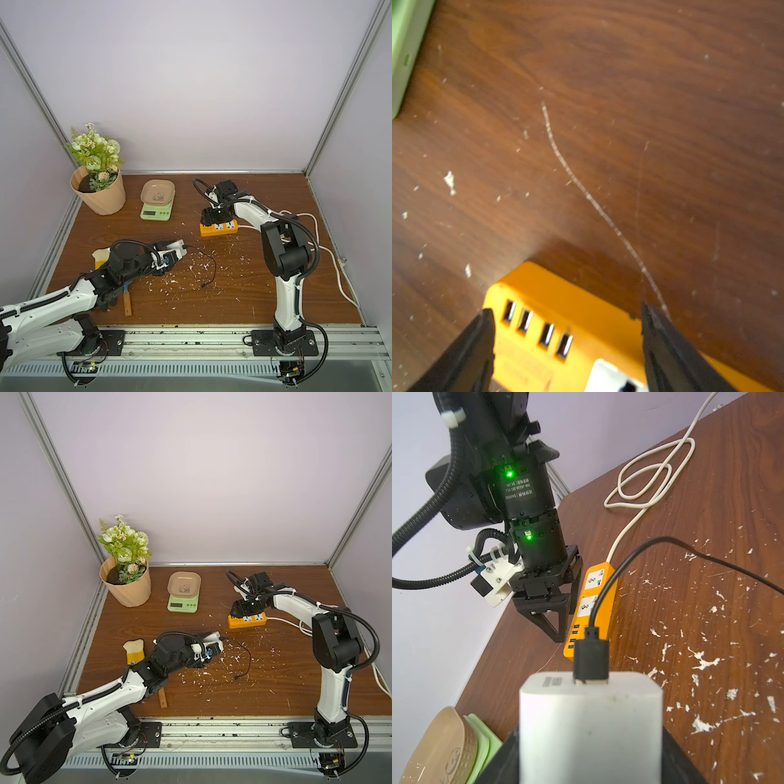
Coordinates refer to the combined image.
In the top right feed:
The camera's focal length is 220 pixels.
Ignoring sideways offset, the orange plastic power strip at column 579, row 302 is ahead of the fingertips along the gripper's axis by 1.9 centimeters.
